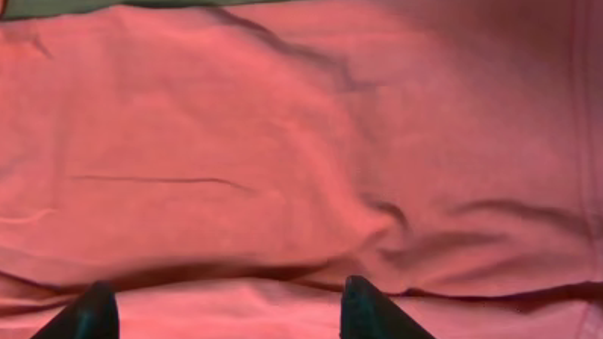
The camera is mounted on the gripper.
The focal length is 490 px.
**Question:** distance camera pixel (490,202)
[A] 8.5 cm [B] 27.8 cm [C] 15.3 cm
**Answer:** B

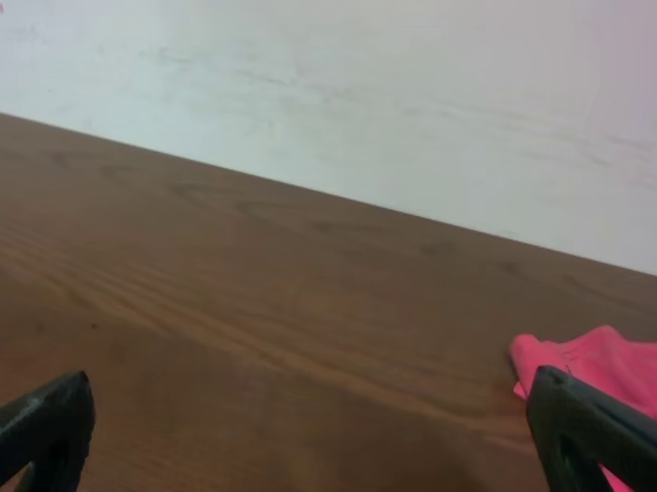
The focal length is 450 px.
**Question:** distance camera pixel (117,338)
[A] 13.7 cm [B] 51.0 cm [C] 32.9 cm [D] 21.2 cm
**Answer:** C

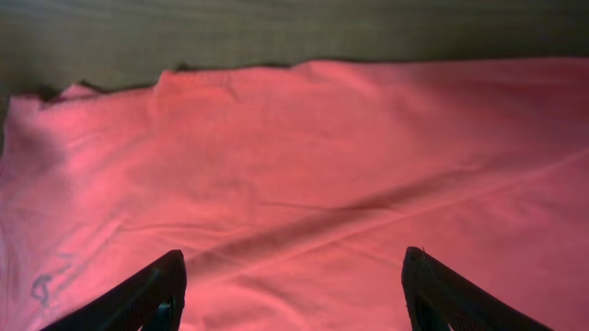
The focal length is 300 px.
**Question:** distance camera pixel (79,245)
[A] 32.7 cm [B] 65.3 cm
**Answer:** A

